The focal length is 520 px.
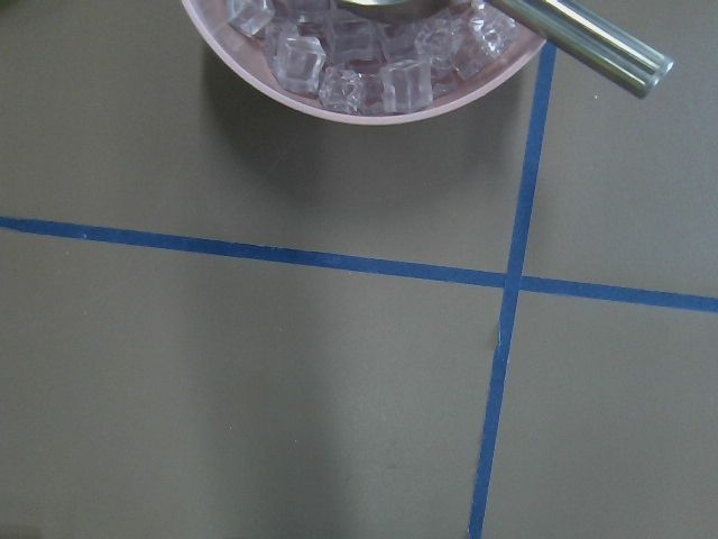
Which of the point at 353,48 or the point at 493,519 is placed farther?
the point at 493,519

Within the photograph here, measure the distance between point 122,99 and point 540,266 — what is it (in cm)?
29.6

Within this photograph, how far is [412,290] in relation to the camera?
349mm

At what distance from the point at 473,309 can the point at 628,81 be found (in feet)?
0.567

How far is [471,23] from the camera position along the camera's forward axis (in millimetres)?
277

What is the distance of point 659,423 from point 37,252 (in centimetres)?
44.0

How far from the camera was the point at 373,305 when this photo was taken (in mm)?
350

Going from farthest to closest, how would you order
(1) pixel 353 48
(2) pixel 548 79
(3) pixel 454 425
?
(3) pixel 454 425 → (2) pixel 548 79 → (1) pixel 353 48

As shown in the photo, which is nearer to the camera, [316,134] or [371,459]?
[316,134]

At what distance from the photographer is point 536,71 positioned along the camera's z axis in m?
0.332

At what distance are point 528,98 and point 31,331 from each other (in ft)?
1.210

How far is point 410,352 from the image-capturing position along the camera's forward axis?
1.158ft

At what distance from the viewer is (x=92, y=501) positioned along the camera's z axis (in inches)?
14.50

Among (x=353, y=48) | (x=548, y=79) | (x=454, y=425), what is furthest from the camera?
(x=454, y=425)

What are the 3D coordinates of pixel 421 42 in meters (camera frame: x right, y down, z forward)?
(0.033, -0.121, 0.278)

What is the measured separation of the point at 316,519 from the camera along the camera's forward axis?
36.7cm

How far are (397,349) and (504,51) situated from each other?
19.5 cm

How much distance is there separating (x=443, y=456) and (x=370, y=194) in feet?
0.614

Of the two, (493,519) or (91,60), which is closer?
(91,60)

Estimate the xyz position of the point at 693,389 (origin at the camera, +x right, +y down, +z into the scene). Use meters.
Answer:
(0.227, 0.083, 0.352)

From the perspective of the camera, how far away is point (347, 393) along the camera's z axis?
35.7 cm

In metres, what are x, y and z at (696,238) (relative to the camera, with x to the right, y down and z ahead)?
(0.222, -0.019, 0.342)

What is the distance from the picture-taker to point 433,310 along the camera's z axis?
1.147 ft
